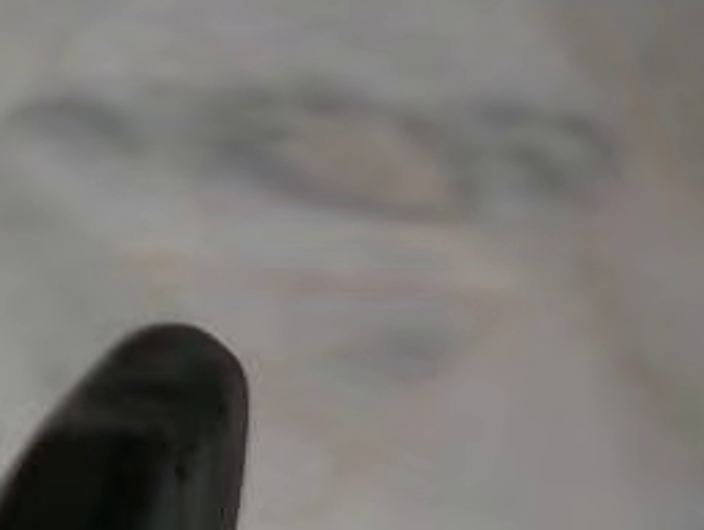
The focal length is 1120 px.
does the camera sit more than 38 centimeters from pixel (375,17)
Yes.

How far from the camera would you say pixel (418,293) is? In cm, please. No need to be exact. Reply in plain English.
The distance from the camera to pixel (418,293) is 68 centimeters.

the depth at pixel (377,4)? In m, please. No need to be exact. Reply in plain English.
Pixel (377,4) sits 0.74 meters from the camera.

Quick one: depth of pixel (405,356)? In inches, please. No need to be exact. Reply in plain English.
The distance from the camera to pixel (405,356) is 27 inches.

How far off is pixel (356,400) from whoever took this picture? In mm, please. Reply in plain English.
Looking through the camera, pixel (356,400) is about 683 millimeters away.

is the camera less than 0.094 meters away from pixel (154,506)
Yes.

